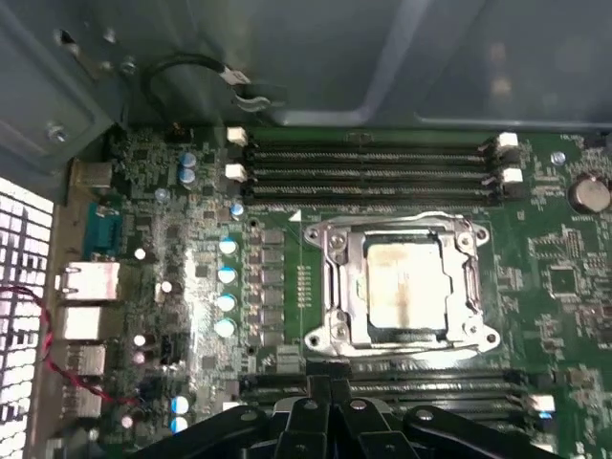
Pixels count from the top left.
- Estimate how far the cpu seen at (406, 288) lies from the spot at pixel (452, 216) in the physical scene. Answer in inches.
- Around 2.0 in.
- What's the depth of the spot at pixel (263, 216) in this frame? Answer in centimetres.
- About 21.0 cm from the camera.
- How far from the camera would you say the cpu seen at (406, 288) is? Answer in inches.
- It's roughly 7.8 in from the lens.
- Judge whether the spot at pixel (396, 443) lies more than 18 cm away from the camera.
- no
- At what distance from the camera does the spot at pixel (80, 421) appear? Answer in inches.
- Looks like 6.8 in.
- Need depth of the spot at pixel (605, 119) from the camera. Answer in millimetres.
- That's 218 mm.
